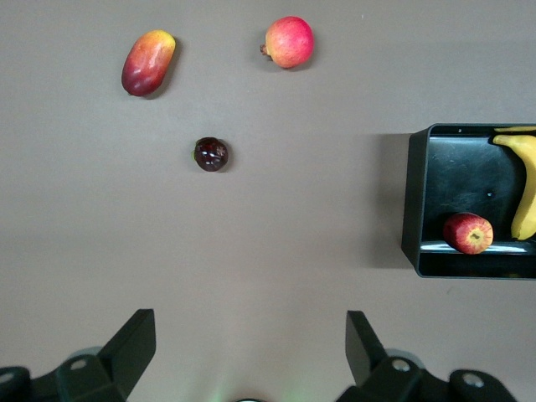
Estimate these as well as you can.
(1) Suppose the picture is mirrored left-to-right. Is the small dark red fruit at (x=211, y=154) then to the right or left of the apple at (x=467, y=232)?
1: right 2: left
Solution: 1
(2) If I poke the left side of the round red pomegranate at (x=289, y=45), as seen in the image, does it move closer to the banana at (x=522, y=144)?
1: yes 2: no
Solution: 1
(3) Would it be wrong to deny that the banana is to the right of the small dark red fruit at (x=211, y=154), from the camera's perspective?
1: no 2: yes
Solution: 2
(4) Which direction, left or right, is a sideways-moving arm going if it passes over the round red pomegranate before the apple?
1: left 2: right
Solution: 2
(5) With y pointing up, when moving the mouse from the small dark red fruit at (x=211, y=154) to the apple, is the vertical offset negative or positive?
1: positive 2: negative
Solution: 2
